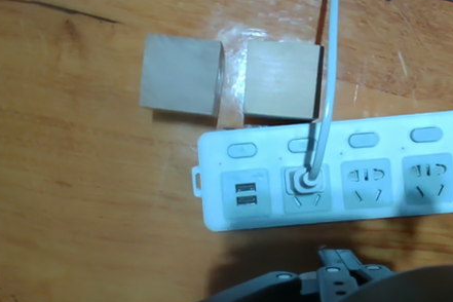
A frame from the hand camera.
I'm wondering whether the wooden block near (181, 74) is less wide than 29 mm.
no
